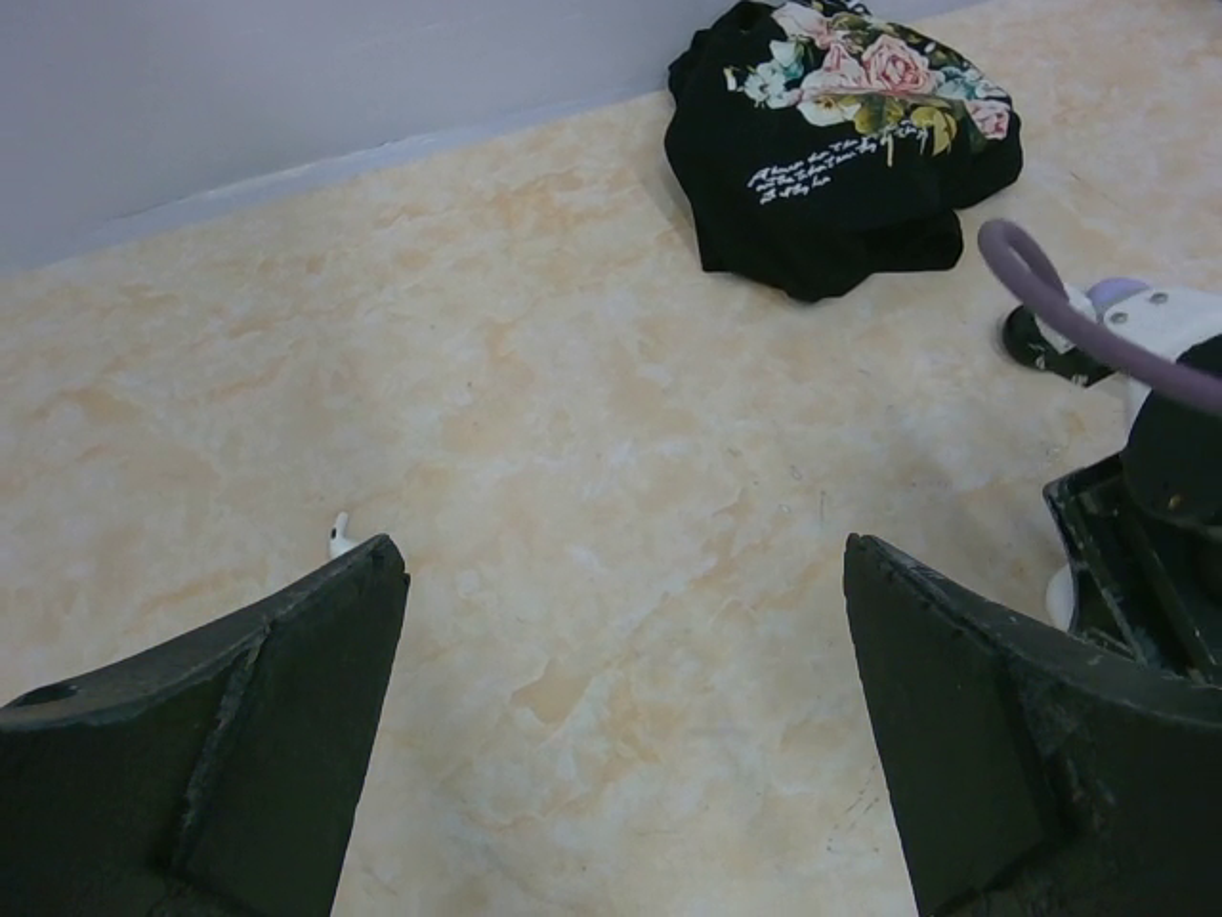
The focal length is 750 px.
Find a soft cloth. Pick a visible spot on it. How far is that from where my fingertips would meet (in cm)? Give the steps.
Where the fingertips would meet: pixel (625, 556), depth ≈ 14.9 cm
Soft cloth: pixel (833, 134), depth ≈ 49.2 cm
Forward = object depth − fingertip depth = 49.2 − 14.9 = 34.3 cm
Right of the fingertips ≈ 14.0 cm
Down from the fingertips ≈ -23.5 cm
Straight-line distance = √(forward² + right² + down²) = √(34.3² + 14.0² + (-23.5)²) = 43.9 cm
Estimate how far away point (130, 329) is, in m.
0.532
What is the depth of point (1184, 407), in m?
0.208
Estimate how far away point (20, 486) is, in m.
0.466
